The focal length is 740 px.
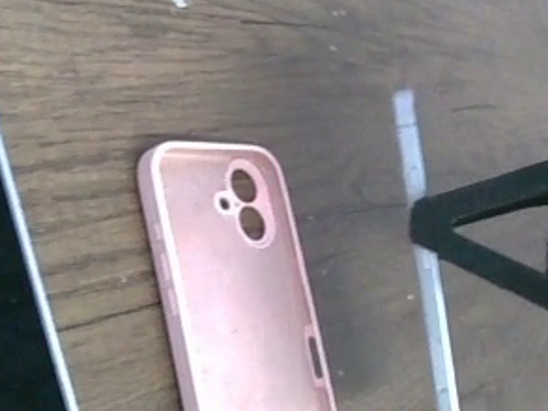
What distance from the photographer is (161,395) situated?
0.27 m

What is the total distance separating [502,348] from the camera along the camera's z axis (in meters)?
0.47

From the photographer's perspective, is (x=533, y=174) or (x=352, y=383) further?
(x=352, y=383)

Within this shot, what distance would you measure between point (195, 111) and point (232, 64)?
0.131 feet

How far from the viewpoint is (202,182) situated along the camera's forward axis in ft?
1.03

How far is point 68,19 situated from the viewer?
292mm

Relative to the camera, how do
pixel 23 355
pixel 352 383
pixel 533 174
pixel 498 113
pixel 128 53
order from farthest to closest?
pixel 498 113
pixel 352 383
pixel 128 53
pixel 533 174
pixel 23 355

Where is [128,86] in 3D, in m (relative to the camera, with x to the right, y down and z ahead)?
(-0.060, -0.048, 0.304)

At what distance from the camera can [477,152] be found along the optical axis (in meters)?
0.51

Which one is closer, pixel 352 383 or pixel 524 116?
pixel 352 383

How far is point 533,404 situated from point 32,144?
0.37 m

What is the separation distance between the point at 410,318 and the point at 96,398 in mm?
204

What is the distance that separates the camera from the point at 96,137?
0.28 meters

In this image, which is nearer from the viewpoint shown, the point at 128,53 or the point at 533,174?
the point at 533,174

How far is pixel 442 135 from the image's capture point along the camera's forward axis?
48.2 centimetres

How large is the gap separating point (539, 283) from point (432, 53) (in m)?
0.29

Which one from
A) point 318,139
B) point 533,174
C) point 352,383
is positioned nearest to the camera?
point 533,174

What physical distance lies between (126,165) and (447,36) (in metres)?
0.31

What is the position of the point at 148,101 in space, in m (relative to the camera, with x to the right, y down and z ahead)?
(-0.053, -0.043, 0.310)

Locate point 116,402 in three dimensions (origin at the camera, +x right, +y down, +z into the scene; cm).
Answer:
(-5.7, 7.1, 25.6)

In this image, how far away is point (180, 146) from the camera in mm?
301

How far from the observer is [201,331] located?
0.29m
